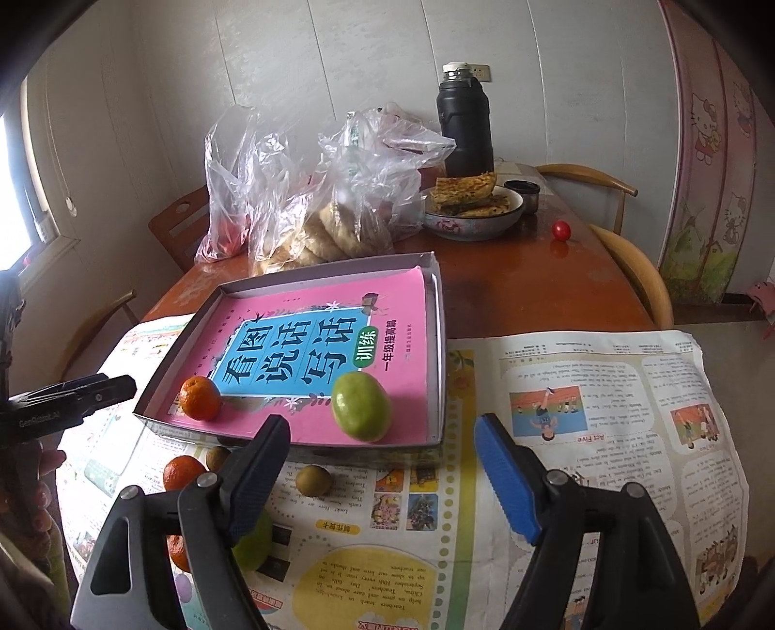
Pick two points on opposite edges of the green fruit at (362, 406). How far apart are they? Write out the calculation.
True size ≈ 3.9 cm
Edge pixels: (333, 412), (390, 401)
Size in pixels = √((390 - 333)² + (412 - 401)²) = 58 px
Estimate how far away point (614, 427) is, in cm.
17.3
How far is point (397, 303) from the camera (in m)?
0.305
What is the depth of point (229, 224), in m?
0.505
